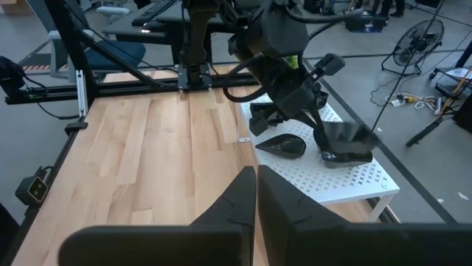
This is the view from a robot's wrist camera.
Prompt: how far ahead along the gripper direction is the teardrop plate near (284, 145)
In m, please. A rough figure will do.
Response: 0.32 m

Prompt: How far forward, along the gripper's axis, is the squarish plate near (346, 142) from the tips of the jaws? In m, please. A rough figure will do.
Response: 0.30 m

Prompt: Could you work out how far sideways the hand has to go to line up with the squarish plate near (346, 142)? In m, please. A rough figure will do.
Response: right by 0.19 m

Prompt: For alignment with the teardrop plate near (284, 145), what lateral step should the arm take? In m, please. A rough figure will do.
Response: right by 0.08 m

